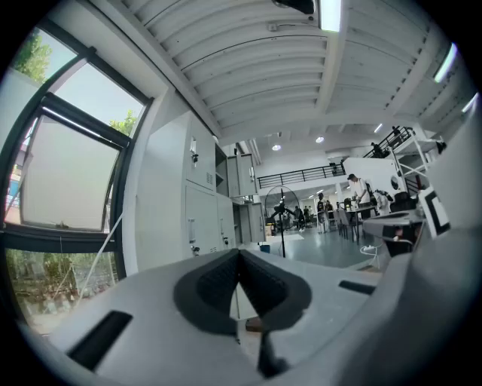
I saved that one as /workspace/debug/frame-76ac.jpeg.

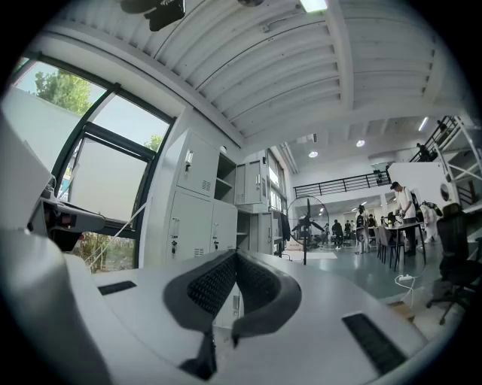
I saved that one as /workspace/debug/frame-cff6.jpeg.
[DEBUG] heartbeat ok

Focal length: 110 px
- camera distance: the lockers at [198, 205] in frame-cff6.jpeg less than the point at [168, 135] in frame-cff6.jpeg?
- Yes.
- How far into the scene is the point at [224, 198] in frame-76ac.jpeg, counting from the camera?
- Approximately 881 millimeters.
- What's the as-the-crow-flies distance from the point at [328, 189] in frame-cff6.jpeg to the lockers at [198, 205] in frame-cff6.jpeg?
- Approximately 6588 millimeters.
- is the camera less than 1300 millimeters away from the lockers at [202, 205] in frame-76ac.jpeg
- Yes.
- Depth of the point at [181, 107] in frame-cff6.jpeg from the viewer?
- Approximately 1151 millimeters.
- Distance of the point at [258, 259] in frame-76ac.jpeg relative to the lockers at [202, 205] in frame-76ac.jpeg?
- Approximately 544 millimeters.
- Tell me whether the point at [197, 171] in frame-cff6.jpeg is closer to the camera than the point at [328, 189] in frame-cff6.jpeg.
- Yes.
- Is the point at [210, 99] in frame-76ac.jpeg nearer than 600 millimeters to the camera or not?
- No.
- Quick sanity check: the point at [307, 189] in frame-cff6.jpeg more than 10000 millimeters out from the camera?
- No.
